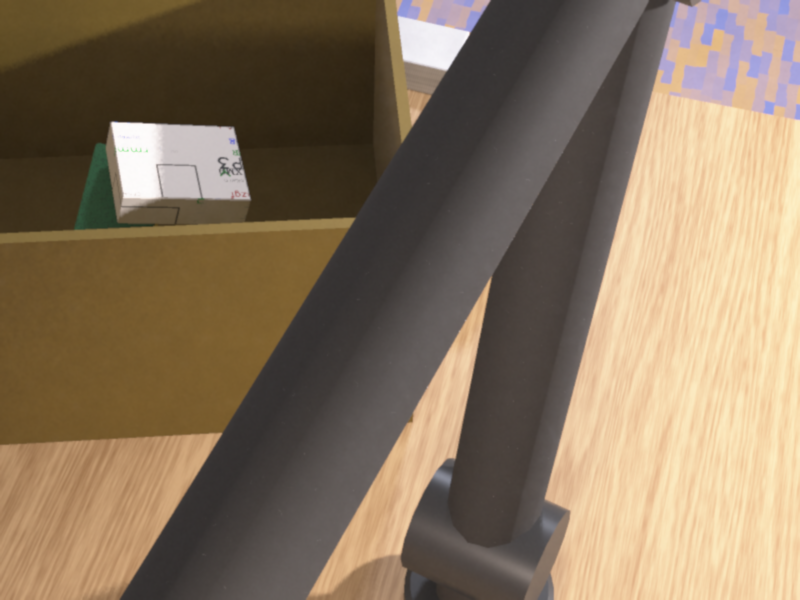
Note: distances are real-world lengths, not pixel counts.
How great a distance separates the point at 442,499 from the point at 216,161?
1.045 feet

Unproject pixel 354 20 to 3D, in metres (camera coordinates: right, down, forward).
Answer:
(-0.036, -0.222, 1.190)

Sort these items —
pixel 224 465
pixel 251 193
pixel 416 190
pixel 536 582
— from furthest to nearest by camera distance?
pixel 251 193, pixel 536 582, pixel 416 190, pixel 224 465

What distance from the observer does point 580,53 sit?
602mm

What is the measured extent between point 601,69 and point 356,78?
0.641m

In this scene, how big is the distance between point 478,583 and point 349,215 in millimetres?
419

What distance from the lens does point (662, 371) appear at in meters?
1.154

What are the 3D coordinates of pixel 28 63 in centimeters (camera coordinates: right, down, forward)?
(-29.7, -18.9, 119.6)

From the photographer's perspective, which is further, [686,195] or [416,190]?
[686,195]

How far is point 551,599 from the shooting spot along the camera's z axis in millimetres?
991

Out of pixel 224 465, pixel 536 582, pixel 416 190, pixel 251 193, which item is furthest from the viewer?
pixel 251 193

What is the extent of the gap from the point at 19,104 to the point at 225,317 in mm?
345

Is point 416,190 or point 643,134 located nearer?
point 416,190

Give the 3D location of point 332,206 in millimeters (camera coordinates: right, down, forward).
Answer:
(-56, -78, 1250)

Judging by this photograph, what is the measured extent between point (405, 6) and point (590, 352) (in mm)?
1549

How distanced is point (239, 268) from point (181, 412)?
0.540 feet

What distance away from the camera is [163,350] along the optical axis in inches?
40.34

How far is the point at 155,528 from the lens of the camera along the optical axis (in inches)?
41.51

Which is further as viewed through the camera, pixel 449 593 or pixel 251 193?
pixel 251 193

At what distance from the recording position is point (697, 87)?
2493mm

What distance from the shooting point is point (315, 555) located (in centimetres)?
53.6

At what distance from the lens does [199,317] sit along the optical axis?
1.000m

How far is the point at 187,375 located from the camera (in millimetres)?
1049
